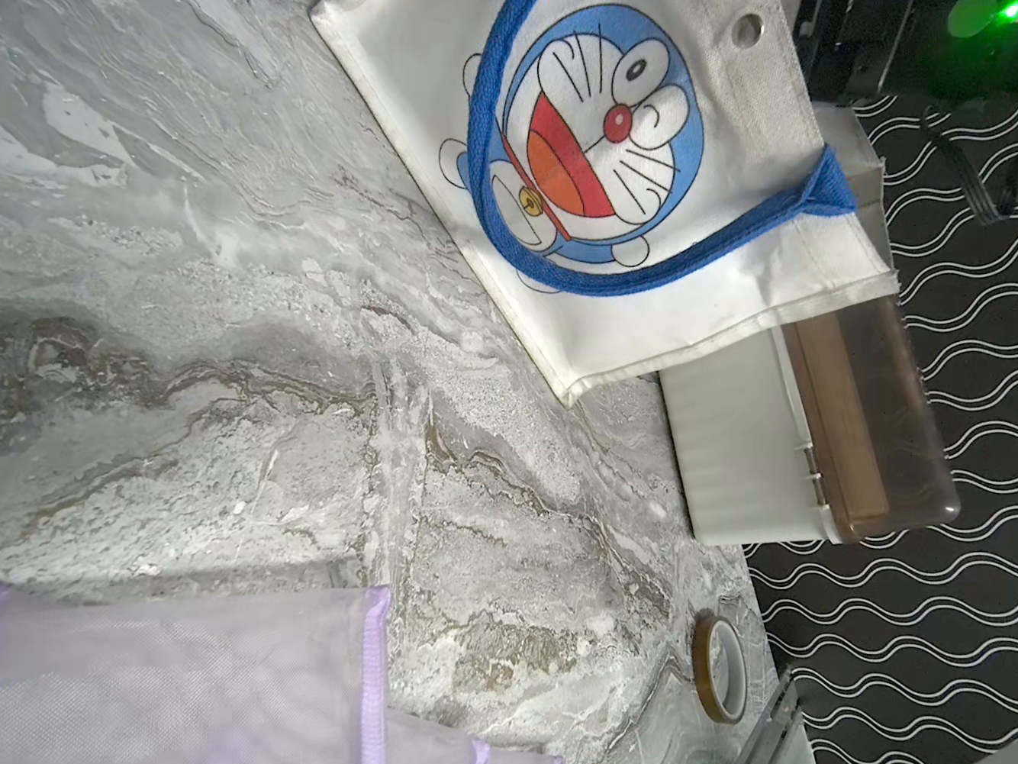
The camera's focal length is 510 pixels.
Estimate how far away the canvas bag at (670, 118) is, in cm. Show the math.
True size ≈ 20.1 cm
Edge pixels: (439, 216), (797, 66)
Apparent size = √((797 - 439)² + (216 - 66)²) = 388 px
Distance from the camera = focal length × true size / apparent size = 510 × 20.1 / 388 = 26.4 cm
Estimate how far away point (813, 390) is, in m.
0.42
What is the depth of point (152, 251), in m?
0.21
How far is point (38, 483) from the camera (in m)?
0.18
